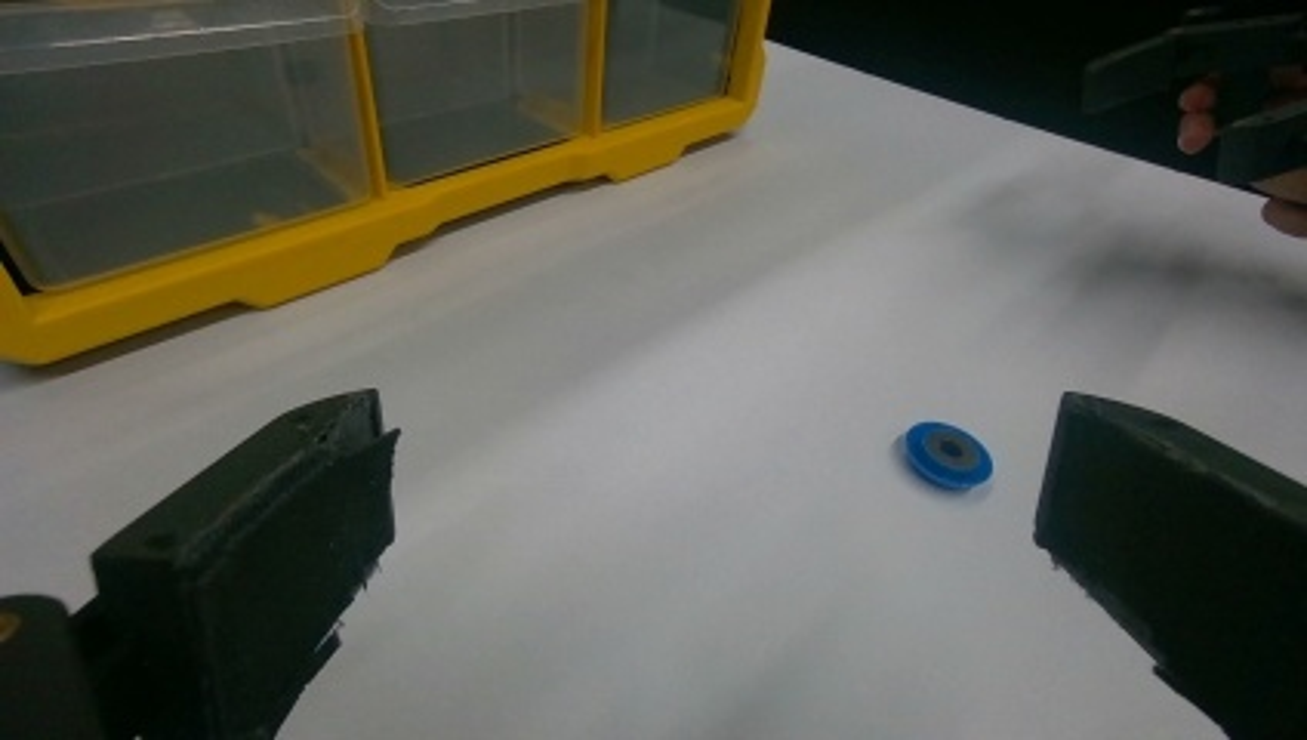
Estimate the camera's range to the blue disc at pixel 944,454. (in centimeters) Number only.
22.6
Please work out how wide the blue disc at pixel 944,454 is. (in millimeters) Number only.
30
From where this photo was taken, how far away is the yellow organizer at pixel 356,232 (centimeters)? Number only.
26.5
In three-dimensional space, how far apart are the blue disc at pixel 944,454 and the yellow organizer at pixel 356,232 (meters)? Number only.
0.236
